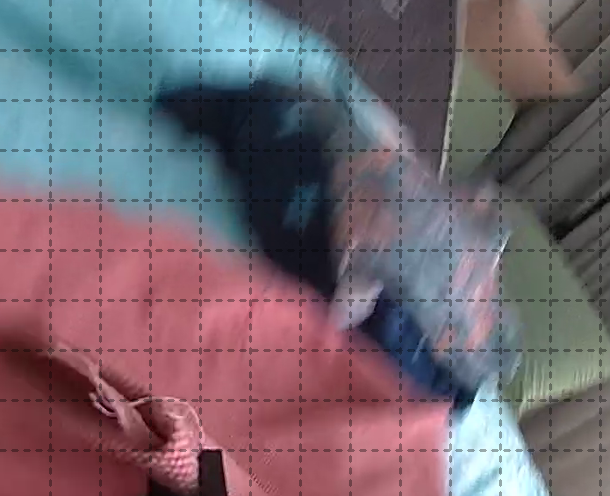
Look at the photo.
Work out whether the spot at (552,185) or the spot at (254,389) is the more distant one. The spot at (552,185)
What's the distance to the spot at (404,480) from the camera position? 266 mm
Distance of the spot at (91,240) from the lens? 245 mm
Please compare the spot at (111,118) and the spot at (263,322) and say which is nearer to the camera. The spot at (263,322)
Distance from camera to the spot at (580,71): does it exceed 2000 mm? No
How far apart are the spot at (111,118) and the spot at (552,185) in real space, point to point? 1307 mm
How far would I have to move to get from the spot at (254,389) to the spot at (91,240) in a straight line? 108 mm
